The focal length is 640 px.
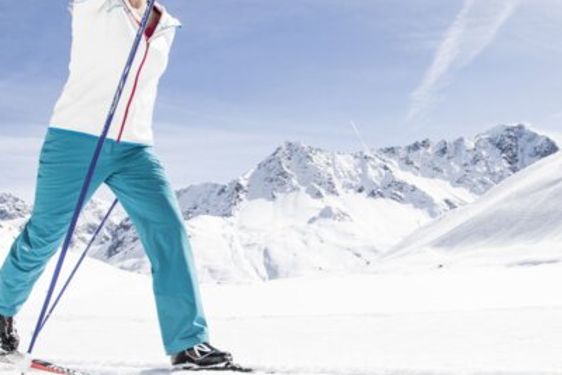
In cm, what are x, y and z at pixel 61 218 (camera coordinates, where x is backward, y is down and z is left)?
(-358, 18, 117)

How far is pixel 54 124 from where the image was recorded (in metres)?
3.61

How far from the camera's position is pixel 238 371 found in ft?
9.72

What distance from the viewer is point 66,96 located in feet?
11.9

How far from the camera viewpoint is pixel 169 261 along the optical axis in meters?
3.47

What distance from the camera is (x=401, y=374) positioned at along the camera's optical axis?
8.32ft

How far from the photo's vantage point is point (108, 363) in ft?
11.7

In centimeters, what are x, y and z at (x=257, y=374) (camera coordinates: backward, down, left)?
(-284, 85, 10)

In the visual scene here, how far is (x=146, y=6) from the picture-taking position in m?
3.57

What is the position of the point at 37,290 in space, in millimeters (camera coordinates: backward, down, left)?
(-18671, 2976, 6838)

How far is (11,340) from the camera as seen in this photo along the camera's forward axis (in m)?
3.87

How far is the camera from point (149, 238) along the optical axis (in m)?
3.57
